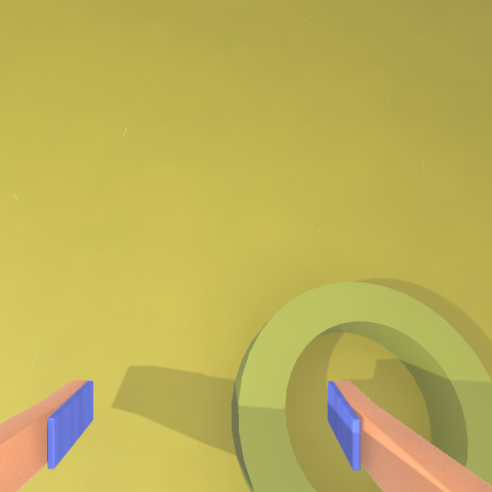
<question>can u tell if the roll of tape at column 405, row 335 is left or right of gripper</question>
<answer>right</answer>
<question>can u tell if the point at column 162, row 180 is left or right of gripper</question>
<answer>left</answer>
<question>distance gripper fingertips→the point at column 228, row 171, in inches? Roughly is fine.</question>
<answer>5</answer>
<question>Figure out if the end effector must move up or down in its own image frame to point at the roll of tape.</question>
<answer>up</answer>
